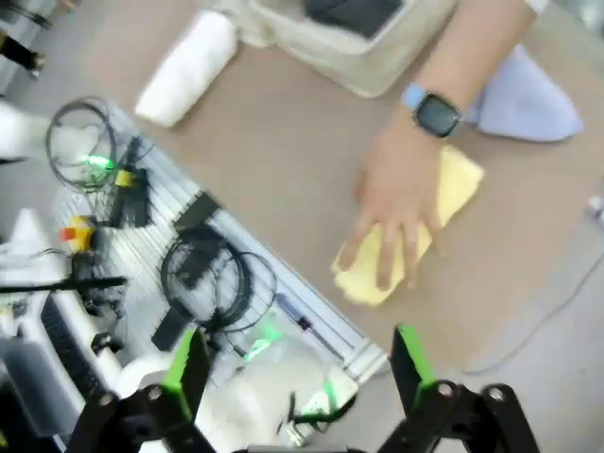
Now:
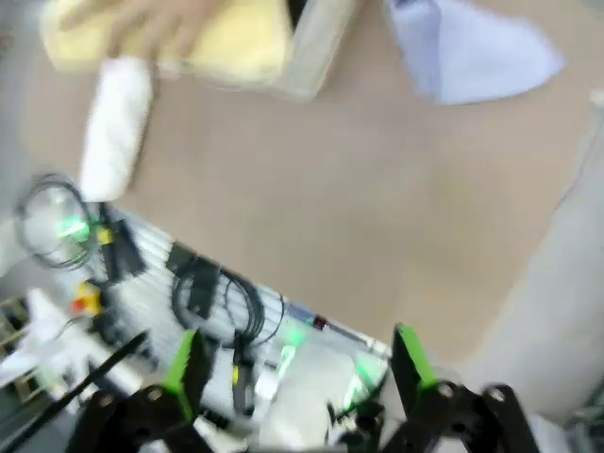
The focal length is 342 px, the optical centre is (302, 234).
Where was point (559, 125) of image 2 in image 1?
[575, 177]
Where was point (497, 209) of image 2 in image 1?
[510, 234]
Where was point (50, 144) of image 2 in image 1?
[114, 73]
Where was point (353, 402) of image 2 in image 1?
[310, 415]
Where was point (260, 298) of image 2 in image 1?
[252, 284]
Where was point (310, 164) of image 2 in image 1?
[357, 151]
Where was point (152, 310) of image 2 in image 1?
[138, 267]
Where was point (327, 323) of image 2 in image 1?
[311, 326]
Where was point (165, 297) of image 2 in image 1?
[157, 257]
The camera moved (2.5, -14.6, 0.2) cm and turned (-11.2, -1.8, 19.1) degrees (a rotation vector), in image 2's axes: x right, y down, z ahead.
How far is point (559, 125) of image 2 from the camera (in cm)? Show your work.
In image 1: (575, 177)
Lens distortion: too large to triangulate
Depth by eye ≈ 34.3 cm
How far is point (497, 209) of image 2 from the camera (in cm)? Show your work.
In image 1: (510, 234)
Lens distortion: too large to triangulate
Depth by eye ≈ 39.9 cm
